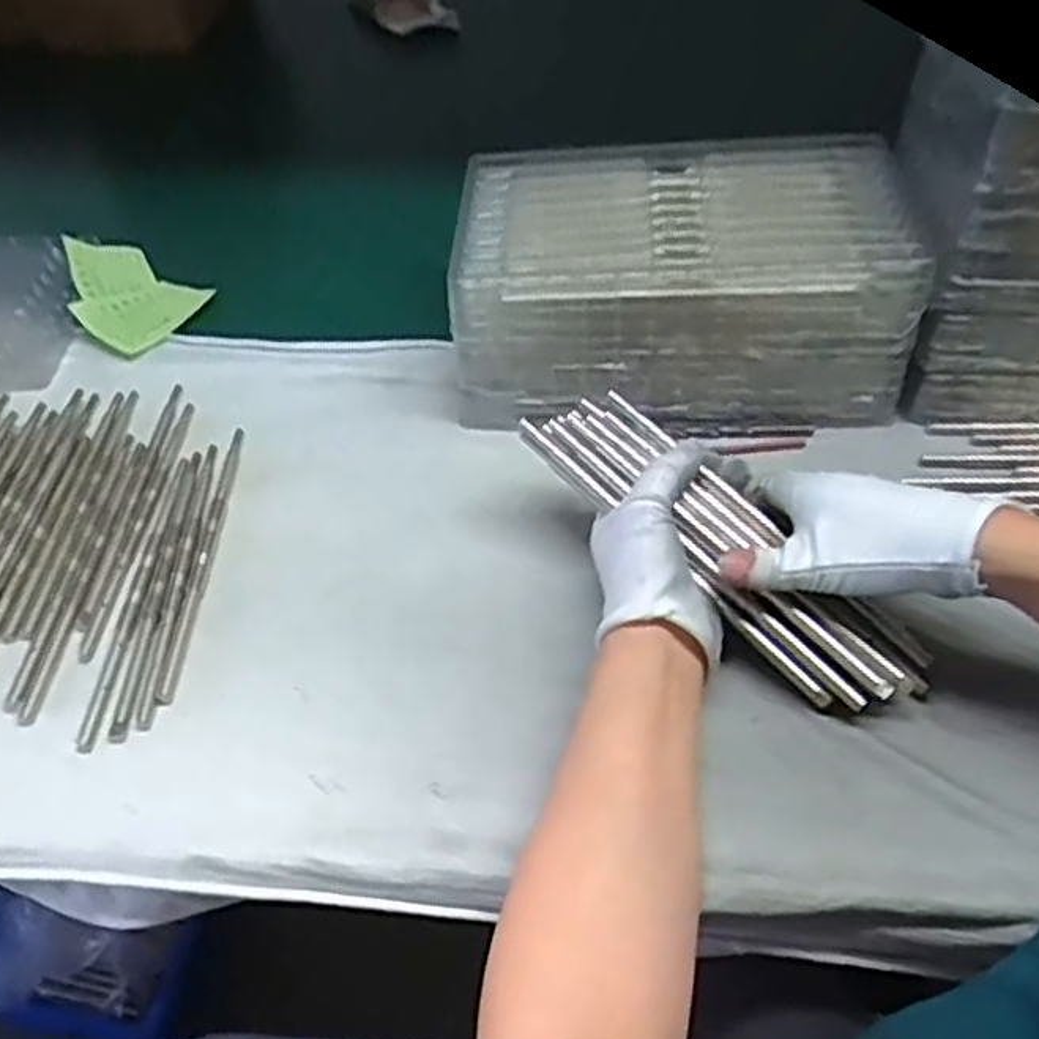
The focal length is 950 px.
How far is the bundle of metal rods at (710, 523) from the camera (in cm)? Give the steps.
Edge pixels: (571, 408), (894, 699)
True size: about 22.5 cm
Size in pixels = sqrt((894 - 571)^2 + (699 - 408)^2) = 435 px
Depth = focal length * true size / size in pixels = 950 * 22.5 / 435 = 49.1 cm
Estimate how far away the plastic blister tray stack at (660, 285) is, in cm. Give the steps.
Edge pixels: (446, 297), (934, 273)
True size: about 32.7 cm
Size in pixels = sqrt((934 - 446)^2 + (297 - 273)^2) = 489 px
Depth = focal length * true size / size in pixels = 950 * 32.7 / 489 = 63.5 cm
